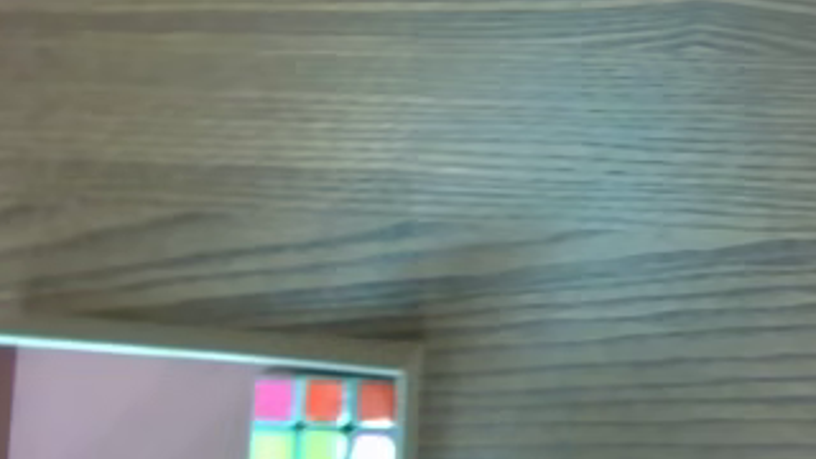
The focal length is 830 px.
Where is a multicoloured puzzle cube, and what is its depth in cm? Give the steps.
Location: (325, 416)
Endpoints: (252, 446), (397, 458)
Size in pixels = √((397 - 252)² + (458 - 446)²) = 145 px
True size ≈ 5.4 cm
Distance from the camera = focal length × true size / size in pixels = 830 × 5.4 / 145 = 30.9 cm
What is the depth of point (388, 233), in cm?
36.6
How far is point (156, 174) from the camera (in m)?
0.378
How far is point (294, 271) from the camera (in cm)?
36.9
